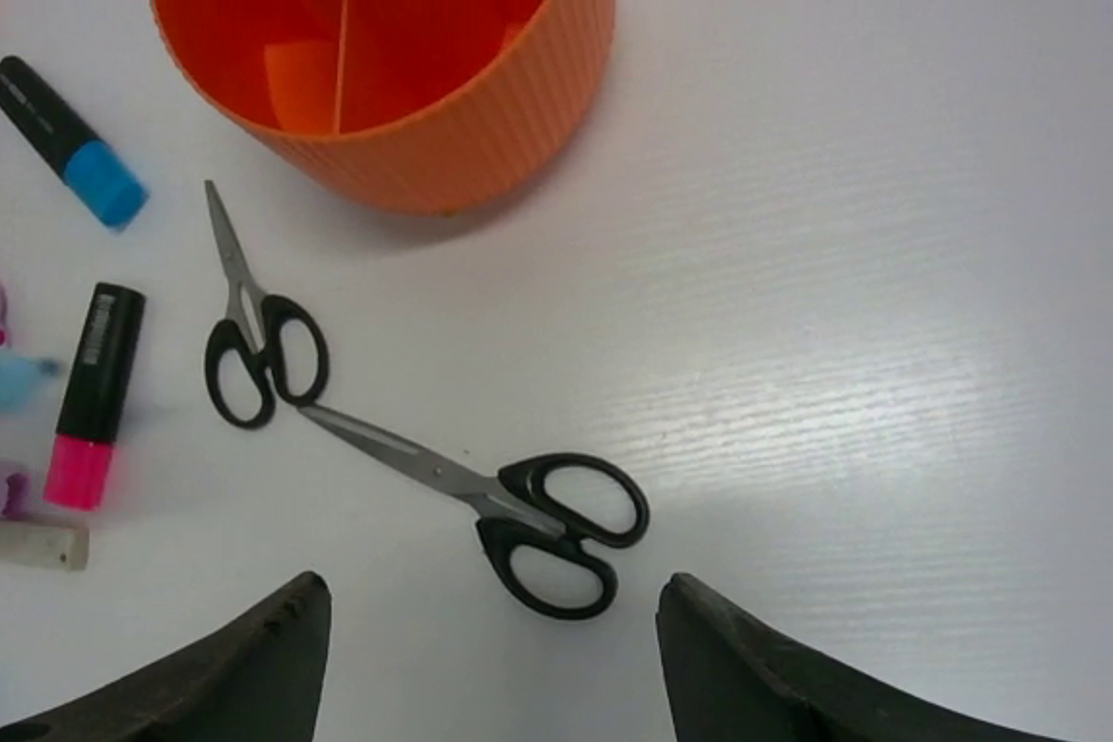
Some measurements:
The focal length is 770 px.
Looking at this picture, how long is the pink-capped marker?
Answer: 10.3 cm.
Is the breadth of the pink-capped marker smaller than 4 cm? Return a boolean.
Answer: True
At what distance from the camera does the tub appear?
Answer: 25.7 cm.
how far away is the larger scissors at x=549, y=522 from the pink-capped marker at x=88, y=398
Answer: 21.7 cm.
